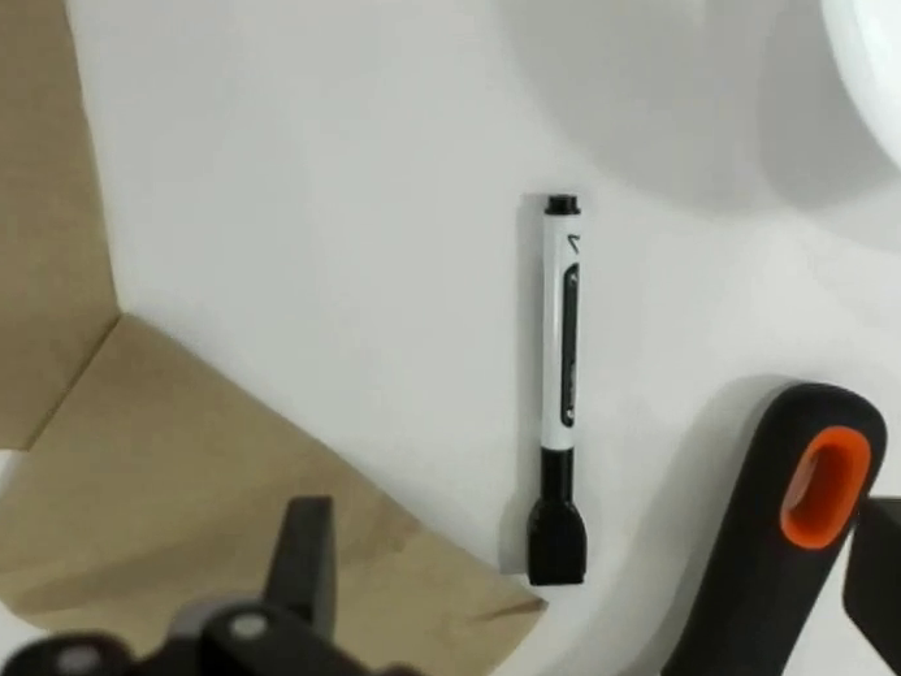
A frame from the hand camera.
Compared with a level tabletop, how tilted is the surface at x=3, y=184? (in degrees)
5
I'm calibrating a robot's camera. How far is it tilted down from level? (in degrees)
76
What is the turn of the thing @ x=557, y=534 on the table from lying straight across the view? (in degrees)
89
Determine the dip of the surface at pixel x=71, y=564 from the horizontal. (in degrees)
0
